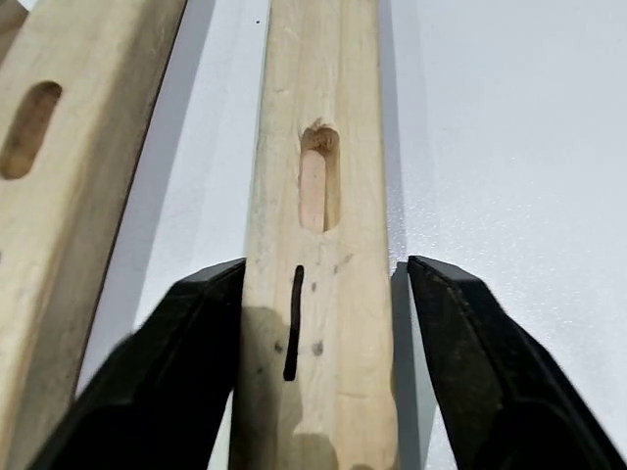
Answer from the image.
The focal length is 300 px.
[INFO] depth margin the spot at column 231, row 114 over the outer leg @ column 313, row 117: 1.3 inches
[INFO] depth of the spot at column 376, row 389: 2.9 inches
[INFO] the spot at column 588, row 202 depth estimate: 4.5 inches
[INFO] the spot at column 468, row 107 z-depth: 5.0 inches
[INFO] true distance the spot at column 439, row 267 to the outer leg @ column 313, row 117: 2.4 inches
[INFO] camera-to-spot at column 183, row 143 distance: 5.0 inches
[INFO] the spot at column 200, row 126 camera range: 5.1 inches
